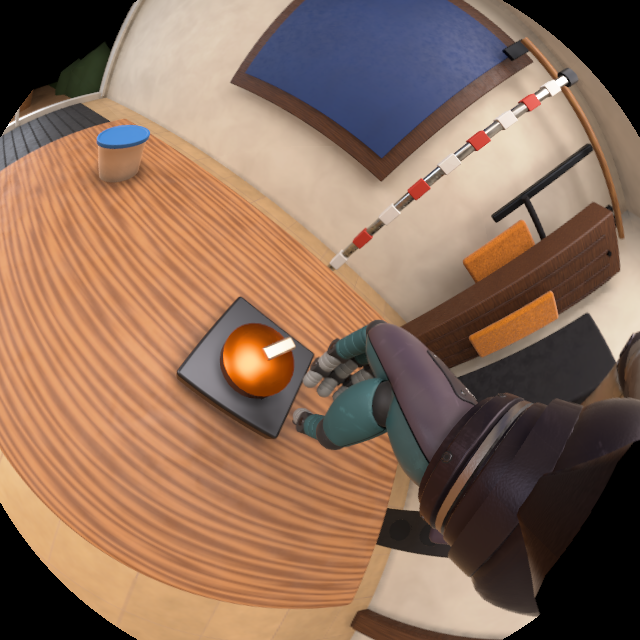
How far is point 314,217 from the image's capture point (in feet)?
6.096

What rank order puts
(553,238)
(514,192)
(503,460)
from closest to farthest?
(503,460), (553,238), (514,192)

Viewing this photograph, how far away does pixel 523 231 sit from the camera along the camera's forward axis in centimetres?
99.4

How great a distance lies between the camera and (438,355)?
1.601 m

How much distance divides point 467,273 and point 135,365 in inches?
87.06

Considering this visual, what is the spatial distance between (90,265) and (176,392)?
0.736 feet

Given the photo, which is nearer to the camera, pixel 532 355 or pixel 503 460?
pixel 503 460

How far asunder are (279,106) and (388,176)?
1.033 m

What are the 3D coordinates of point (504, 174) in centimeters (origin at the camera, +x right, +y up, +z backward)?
(139.9, 110.4, -100.2)

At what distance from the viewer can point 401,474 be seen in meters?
1.317

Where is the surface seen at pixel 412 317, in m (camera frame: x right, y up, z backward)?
(0.990, 0.027, -2.237)

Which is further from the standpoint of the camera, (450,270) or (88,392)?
(450,270)

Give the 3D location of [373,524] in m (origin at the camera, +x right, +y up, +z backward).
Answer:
(0.093, -0.354, -0.261)

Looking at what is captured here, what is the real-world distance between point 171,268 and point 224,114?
2212 millimetres

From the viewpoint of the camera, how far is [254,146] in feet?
4.930

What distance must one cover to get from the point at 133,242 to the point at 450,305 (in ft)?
5.634

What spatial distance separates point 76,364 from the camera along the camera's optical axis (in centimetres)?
13.9

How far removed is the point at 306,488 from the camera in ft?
0.801

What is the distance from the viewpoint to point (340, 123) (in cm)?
112.1

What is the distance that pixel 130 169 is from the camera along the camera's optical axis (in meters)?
0.244

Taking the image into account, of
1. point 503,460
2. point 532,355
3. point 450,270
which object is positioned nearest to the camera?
point 503,460

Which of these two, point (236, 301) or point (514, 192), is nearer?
point (236, 301)

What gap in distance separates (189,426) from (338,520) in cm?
25.6
